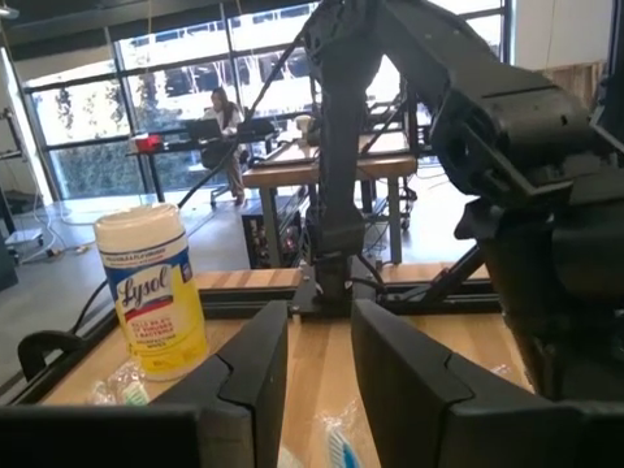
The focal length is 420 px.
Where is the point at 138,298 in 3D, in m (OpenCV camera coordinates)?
(-0.210, 0.078, 0.495)

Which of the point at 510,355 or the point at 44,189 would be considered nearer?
the point at 510,355

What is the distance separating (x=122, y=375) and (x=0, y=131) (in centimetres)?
452.8

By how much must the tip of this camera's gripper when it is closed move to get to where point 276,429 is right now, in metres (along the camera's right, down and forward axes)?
(-0.010, 0.017, -0.031)

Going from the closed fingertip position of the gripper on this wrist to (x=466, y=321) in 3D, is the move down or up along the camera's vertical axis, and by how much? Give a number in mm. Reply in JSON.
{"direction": "down", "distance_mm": 101}

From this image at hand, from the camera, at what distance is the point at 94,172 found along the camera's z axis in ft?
16.62

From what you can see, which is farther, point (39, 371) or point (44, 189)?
point (44, 189)

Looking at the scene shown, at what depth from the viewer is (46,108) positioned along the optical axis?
493.4 cm

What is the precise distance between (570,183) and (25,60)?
20.231ft

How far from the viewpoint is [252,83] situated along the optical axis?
14.816 ft

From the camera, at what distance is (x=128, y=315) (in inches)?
19.84

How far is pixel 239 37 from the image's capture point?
4.39 metres

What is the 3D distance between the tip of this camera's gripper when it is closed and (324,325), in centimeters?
52.7

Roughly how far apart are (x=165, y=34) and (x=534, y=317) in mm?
5084

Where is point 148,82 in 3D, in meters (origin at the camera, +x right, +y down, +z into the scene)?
(-1.857, -1.719, 4.663)

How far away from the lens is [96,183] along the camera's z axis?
510.5 centimetres

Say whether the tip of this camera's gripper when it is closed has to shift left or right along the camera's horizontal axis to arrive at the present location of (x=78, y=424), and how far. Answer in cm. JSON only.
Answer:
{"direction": "left", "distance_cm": 2.2}

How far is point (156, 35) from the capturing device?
4495 millimetres

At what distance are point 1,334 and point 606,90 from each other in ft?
10.29

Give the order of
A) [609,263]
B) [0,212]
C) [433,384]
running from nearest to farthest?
[433,384]
[609,263]
[0,212]

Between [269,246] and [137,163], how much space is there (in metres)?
3.47

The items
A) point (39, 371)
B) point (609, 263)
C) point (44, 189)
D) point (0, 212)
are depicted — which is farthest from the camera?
point (44, 189)

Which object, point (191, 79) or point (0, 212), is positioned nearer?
point (0, 212)

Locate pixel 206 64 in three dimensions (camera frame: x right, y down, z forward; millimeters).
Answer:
(-1158, -1843, 4512)

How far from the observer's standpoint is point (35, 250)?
384.0 centimetres

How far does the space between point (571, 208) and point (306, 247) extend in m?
0.44

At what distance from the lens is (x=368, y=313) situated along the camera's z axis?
0.313 ft
